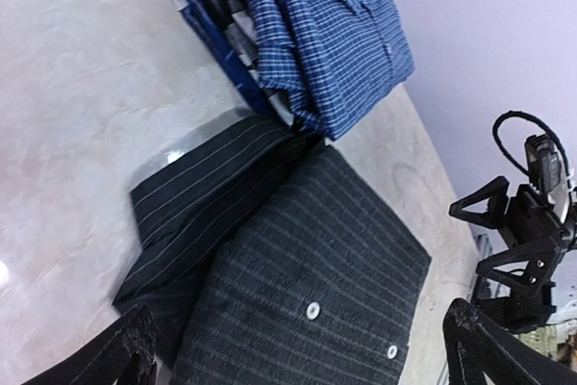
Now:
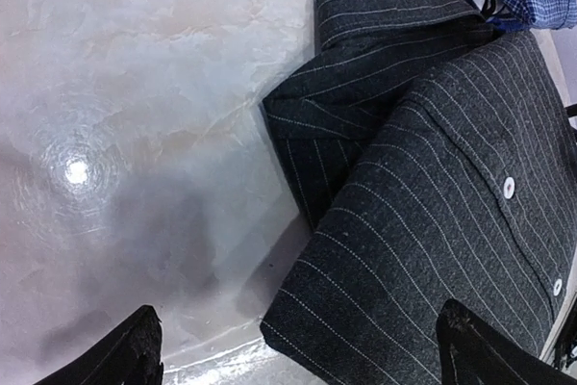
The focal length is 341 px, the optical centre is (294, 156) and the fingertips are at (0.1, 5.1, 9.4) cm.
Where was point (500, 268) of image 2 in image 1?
[319, 366]
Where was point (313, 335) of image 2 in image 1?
out of view
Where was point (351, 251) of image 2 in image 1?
out of view
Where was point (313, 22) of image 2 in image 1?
[134, 219]
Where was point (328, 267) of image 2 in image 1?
out of view
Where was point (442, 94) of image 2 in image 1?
[236, 269]
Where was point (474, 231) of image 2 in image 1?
[284, 354]
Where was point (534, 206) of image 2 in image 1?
[349, 305]
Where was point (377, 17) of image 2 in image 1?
[181, 200]
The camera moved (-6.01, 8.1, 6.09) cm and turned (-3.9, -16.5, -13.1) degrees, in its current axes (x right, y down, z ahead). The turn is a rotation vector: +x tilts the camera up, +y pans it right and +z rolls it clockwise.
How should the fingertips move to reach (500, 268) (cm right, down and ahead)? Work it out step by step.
In image 1: (319, 366)
Lens distortion: too large to triangulate
Depth ≈ 14.6 cm
Right of the camera ≈ 10.6 cm
Down from the camera ≈ 5.7 cm
From the fingertips = (right, down, depth) - fingertips = (10.6, 5.7, 14.6) - (0.1, 5.1, 9.4) = (10.5, 0.6, 5.2) cm
Between the fingers? no
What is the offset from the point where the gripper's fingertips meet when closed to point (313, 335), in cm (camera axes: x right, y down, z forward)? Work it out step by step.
In image 1: out of view, so can't triangulate
Depth ≈ 10.2 cm
Right of the camera ≈ 0.6 cm
Down from the camera ≈ 5.9 cm
From the fingertips = (right, down, depth) - fingertips = (0.6, 5.9, 10.2) - (0.1, 5.1, 9.4) = (0.5, 0.8, 0.8) cm
Between the fingers? maybe
